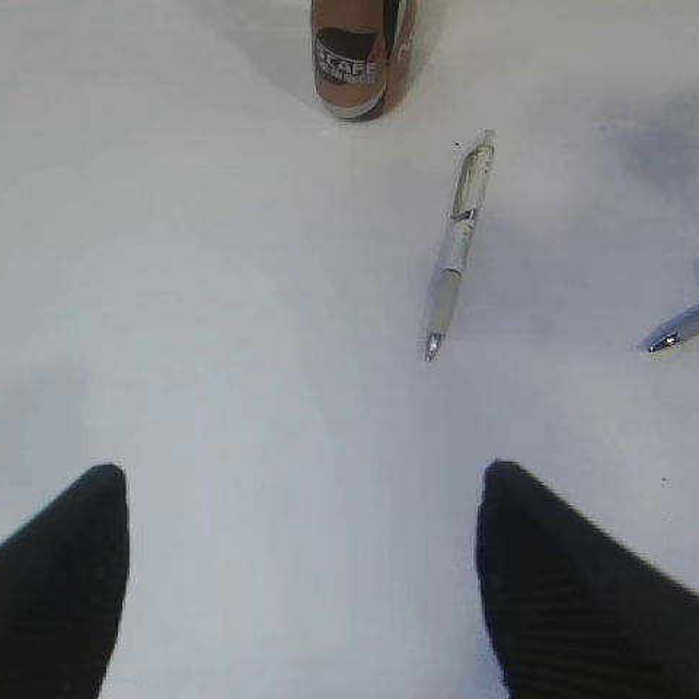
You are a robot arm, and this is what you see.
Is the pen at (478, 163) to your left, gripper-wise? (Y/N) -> N.
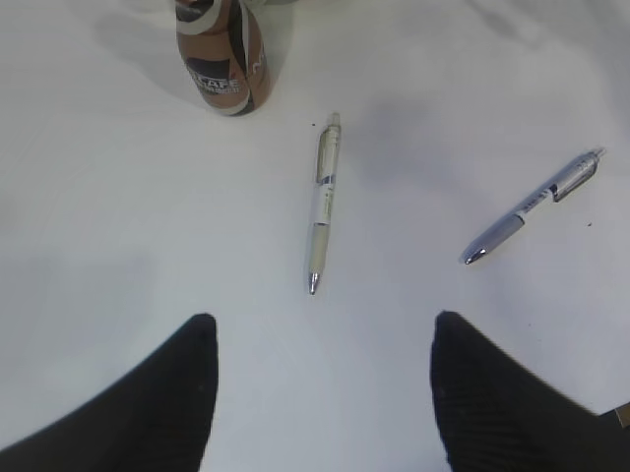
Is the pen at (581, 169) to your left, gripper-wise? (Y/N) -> N.
